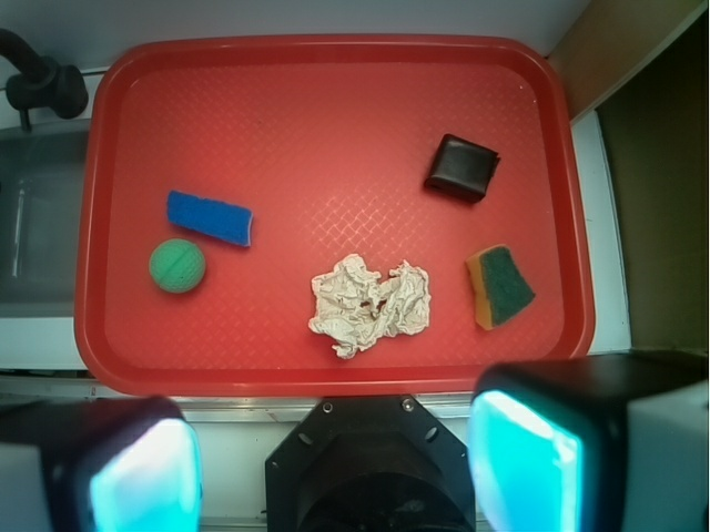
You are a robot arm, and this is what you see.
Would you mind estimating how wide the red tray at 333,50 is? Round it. 16 in
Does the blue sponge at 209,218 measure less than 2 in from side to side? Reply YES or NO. YES
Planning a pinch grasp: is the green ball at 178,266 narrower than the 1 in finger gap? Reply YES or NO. NO
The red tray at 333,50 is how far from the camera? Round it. 12 in
